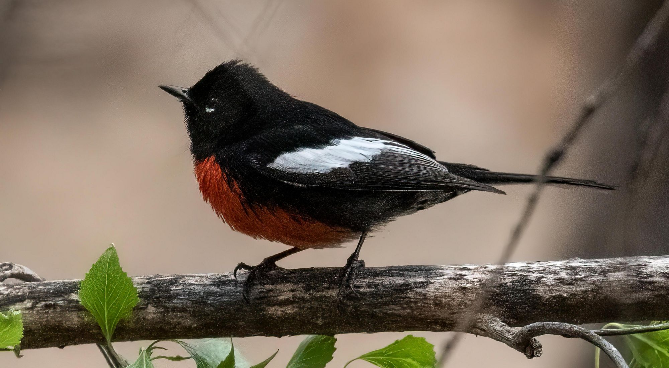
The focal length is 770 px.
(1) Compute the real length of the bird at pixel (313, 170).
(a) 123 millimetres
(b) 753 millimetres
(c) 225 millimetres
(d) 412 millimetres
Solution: (a)
